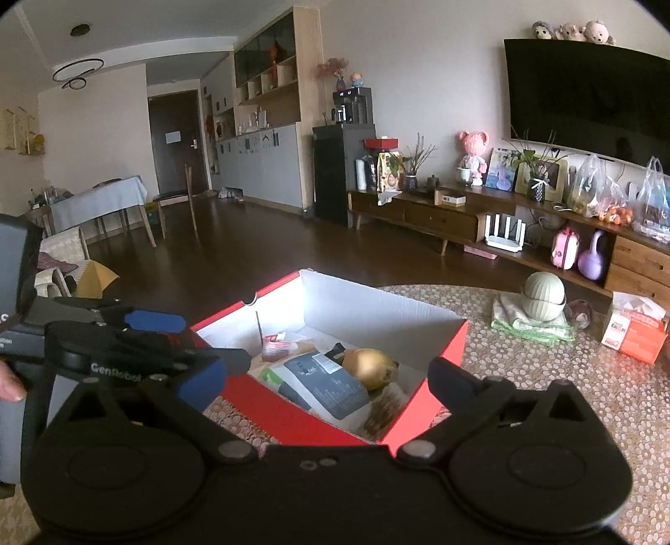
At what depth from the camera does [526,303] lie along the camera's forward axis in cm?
49.0

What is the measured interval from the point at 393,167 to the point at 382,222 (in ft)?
1.78

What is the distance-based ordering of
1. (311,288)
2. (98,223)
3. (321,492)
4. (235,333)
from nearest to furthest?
(321,492), (235,333), (311,288), (98,223)

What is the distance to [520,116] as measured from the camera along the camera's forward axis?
142.6cm

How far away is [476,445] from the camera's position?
0.177 feet

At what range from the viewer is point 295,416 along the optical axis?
264 mm

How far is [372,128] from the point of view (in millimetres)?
2461

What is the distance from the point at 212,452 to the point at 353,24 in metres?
3.18

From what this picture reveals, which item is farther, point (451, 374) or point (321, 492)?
point (451, 374)

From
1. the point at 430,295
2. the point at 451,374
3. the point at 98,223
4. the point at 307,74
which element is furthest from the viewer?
the point at 98,223

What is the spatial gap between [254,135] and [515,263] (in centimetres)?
321.5

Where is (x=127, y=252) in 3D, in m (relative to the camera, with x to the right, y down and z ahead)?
(-2.175, -0.363, 2.861)

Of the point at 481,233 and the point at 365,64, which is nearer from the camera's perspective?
the point at 481,233

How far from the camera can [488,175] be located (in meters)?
1.79

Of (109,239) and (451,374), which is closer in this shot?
(451,374)

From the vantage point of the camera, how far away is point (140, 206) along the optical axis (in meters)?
2.51

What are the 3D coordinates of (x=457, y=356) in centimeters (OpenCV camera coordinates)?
(15.7, 8.5, 35.1)

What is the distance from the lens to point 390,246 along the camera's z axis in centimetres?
229.2

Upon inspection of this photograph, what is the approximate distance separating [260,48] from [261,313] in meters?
3.88

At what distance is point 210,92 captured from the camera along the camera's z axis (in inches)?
166.66

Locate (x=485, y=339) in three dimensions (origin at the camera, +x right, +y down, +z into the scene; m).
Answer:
(0.265, 0.089, 0.475)

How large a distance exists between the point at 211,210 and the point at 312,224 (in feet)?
6.21

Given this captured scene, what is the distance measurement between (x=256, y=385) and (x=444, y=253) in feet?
6.52
